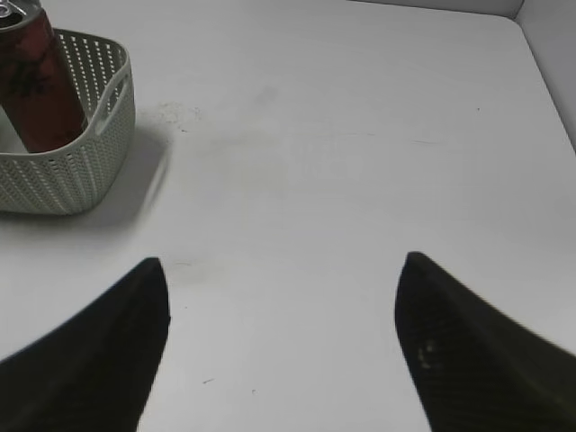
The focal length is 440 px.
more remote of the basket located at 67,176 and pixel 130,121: pixel 130,121
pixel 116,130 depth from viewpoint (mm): 355
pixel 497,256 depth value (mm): 370
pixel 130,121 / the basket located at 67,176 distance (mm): 85
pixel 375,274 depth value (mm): 353
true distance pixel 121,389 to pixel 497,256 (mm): 348
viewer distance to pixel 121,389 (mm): 90
